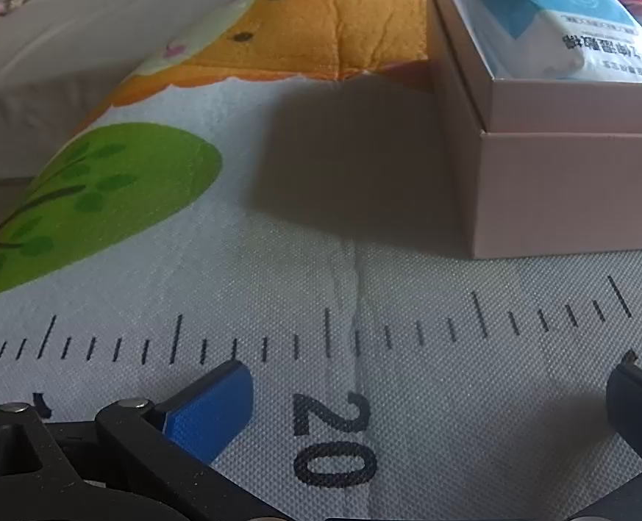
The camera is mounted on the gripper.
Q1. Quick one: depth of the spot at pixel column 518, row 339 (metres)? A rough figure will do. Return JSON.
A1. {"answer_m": 0.16}

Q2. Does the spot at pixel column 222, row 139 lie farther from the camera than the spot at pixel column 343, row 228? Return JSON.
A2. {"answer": true}

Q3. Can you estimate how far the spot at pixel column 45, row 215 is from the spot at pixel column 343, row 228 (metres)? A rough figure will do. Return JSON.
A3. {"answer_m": 0.15}

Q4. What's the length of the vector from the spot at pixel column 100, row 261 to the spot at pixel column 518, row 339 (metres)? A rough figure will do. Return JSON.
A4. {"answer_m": 0.16}

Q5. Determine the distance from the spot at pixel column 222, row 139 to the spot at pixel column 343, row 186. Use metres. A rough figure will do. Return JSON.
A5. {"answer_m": 0.08}

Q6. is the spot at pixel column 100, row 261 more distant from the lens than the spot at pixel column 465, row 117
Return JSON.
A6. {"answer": true}

